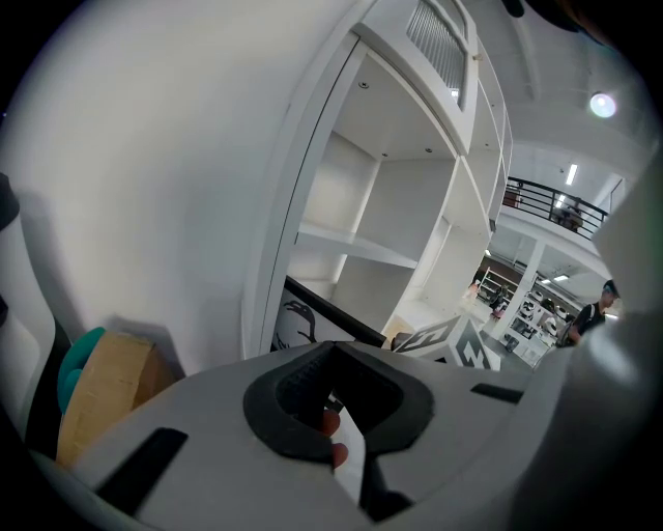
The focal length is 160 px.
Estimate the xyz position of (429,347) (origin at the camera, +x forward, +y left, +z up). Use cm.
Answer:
(8.4, -6.2, -5.3)

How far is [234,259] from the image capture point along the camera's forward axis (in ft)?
1.150

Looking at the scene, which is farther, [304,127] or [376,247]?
[376,247]

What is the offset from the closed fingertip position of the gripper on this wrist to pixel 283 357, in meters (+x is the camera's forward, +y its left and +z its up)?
(-0.032, 0.036, 0.001)

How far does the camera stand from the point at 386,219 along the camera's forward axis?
0.376 m

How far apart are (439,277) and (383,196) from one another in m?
0.723

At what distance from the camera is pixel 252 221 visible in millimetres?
336

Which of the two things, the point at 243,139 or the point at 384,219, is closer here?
the point at 243,139

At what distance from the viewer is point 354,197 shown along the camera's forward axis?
439mm

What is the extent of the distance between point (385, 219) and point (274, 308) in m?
0.334

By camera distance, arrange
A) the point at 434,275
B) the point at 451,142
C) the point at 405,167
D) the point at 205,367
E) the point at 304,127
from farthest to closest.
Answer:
the point at 434,275 → the point at 205,367 → the point at 405,167 → the point at 451,142 → the point at 304,127

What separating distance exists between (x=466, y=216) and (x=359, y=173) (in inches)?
20.29

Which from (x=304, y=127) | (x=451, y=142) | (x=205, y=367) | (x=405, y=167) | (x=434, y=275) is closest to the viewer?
(x=304, y=127)

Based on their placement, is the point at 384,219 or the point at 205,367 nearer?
the point at 384,219

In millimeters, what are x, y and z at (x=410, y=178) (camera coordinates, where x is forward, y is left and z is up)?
(324, -186, 205)

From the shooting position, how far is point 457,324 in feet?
0.308

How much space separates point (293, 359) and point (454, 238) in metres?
1.053

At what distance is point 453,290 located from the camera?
762 millimetres

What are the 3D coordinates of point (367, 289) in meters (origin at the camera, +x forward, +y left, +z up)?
(0.405, -0.091, -0.067)

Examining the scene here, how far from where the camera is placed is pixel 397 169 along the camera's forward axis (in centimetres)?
35.6

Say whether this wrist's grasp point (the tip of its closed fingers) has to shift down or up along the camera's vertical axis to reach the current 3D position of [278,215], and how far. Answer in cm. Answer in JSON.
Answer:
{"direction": "up", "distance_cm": 10.0}

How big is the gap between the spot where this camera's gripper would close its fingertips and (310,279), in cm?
38.2

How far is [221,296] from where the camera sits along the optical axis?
14.44 inches

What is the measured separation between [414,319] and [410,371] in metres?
0.693

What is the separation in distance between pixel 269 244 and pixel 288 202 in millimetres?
44

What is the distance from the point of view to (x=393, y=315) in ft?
1.113

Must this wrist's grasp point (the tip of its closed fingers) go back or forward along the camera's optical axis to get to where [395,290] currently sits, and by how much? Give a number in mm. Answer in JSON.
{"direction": "forward", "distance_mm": 224}
